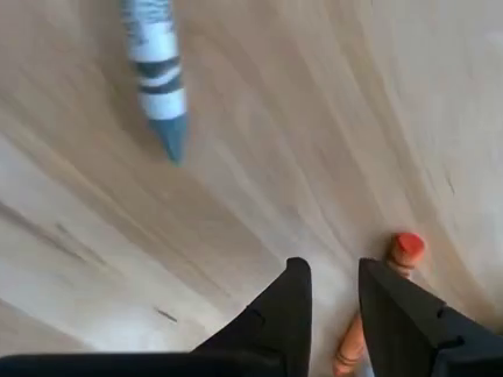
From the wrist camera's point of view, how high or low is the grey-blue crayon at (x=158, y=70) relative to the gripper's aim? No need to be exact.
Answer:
Up 0.06m
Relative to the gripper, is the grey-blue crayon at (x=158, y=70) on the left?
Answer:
Yes
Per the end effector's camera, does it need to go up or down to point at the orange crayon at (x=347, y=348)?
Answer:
Down
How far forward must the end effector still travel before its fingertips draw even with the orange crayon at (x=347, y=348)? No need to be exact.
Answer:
About 0.03m
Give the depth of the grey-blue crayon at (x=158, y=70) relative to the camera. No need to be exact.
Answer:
About 0.07m
